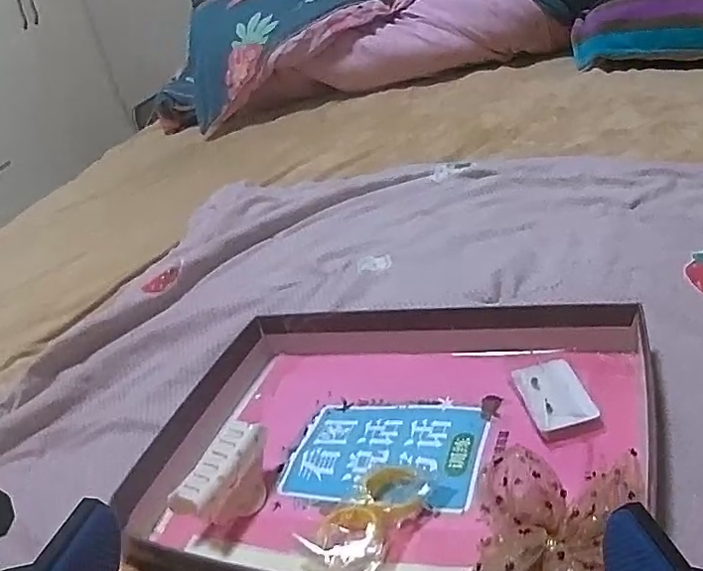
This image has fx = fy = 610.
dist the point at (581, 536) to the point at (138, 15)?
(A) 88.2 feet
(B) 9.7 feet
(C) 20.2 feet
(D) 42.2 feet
(B)
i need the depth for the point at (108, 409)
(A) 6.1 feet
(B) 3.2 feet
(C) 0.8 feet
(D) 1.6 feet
(D)
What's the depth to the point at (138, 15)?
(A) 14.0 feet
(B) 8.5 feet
(B)
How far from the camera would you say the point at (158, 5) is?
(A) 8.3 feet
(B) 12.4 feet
(A)
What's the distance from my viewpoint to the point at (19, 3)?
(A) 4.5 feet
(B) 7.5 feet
(B)
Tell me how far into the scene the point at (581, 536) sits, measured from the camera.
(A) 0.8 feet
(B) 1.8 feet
(A)
